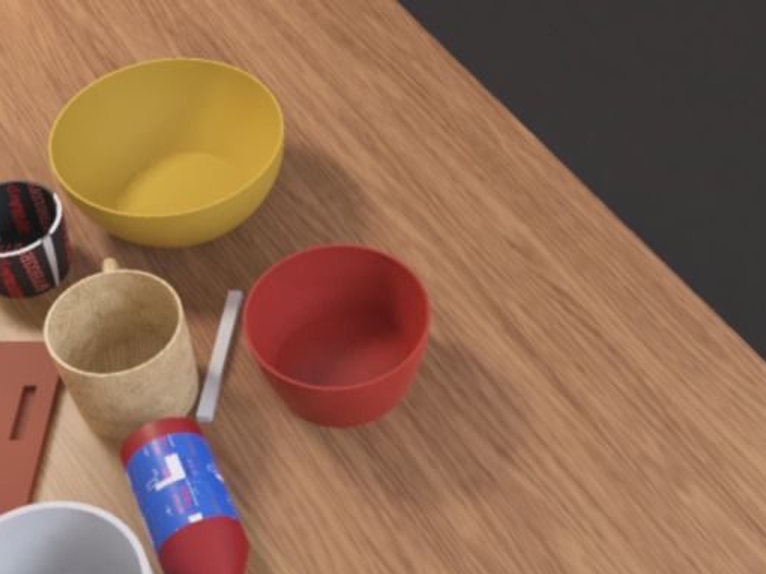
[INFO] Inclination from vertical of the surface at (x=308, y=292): 13 degrees
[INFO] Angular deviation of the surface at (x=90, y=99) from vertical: 7 degrees
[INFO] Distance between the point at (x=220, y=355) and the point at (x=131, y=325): 73mm
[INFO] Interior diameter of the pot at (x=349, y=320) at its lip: 133mm
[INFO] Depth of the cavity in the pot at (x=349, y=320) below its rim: 65mm
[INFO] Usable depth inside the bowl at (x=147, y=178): 75mm
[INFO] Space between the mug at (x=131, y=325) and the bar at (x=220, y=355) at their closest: 5mm
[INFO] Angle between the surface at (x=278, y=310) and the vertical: 13 degrees
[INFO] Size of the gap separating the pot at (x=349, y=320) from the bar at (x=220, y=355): 35mm
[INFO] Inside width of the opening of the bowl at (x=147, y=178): 188mm
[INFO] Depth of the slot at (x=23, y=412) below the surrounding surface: 6mm
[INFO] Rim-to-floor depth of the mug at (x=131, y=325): 80mm
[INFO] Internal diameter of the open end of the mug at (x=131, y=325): 93mm
